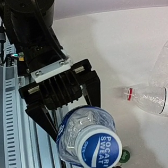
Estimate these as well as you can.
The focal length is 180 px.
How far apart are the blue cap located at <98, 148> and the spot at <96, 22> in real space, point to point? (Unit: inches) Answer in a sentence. The real-world distance between the blue cap located at <98, 148> and the spot at <96, 22> is approximately 24.3 in.
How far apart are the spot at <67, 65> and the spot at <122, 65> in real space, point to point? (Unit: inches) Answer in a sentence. The real-world distance between the spot at <67, 65> and the spot at <122, 65> is approximately 15.5 in.
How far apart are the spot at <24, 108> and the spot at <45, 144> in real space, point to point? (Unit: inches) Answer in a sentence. The real-world distance between the spot at <24, 108> and the spot at <45, 144> is approximately 4.5 in.
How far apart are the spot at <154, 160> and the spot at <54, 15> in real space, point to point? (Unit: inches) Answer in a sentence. The real-world distance between the spot at <154, 160> and the spot at <54, 15> is approximately 25.4 in.
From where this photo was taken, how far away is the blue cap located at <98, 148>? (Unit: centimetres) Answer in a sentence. The blue cap located at <98, 148> has a depth from the camera of 10.8 cm.
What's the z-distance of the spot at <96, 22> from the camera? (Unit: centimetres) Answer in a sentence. The estimated depth of the spot at <96, 22> from the camera is 66.1 cm.
